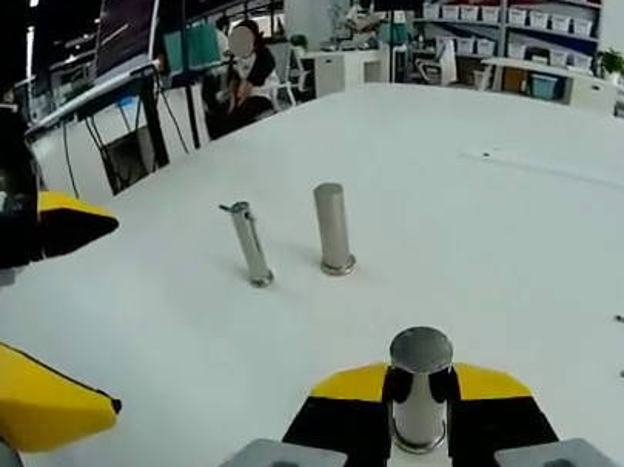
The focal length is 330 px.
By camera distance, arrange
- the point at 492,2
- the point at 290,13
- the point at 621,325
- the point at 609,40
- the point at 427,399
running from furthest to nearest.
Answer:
the point at 290,13, the point at 492,2, the point at 609,40, the point at 621,325, the point at 427,399

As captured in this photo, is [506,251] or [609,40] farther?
[609,40]

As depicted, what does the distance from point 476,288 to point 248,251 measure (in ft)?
0.517

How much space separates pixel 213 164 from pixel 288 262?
0.971 ft

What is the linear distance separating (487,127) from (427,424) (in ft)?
1.796

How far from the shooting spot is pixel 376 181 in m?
0.355

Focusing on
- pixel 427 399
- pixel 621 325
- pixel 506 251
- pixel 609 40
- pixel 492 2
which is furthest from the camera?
pixel 492 2

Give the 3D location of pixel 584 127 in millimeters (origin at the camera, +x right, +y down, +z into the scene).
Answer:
(571, -235, 492)

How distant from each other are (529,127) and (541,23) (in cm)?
484.8

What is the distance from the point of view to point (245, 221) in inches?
8.22

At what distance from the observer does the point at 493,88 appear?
3.694 m

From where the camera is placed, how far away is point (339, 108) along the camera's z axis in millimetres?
699

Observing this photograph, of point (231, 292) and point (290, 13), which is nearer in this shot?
point (231, 292)

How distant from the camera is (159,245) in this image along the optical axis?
0.306 m

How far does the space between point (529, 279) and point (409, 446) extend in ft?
0.486

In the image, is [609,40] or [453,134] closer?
[453,134]

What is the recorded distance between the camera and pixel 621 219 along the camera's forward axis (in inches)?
8.70

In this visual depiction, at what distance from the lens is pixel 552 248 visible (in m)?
0.212

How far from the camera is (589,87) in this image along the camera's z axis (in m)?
1.656

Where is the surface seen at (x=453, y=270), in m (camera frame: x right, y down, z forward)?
(0.100, 0.027, 0.216)

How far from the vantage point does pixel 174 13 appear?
1.432 metres

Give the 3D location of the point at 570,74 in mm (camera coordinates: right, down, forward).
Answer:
(2004, -1324, 1787)

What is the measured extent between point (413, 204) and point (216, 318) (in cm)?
20.7
